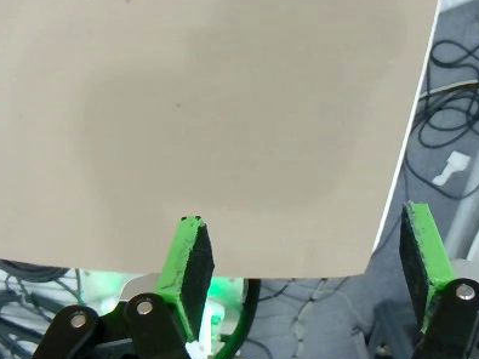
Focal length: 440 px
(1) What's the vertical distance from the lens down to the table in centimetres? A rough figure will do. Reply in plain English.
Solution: The camera is at 30 cm.
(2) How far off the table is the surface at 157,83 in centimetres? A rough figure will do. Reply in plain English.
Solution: Its height is 0 cm.
